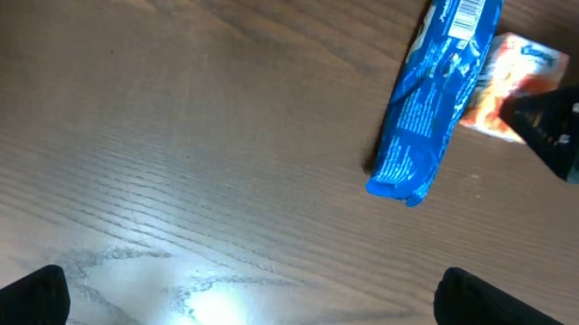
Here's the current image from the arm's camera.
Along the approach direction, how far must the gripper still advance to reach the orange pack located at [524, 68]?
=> 21.9 cm
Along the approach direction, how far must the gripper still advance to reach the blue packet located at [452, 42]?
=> 22.6 cm
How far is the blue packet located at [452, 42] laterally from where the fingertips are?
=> Right: 15.2 cm
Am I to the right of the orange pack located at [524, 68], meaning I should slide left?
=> No
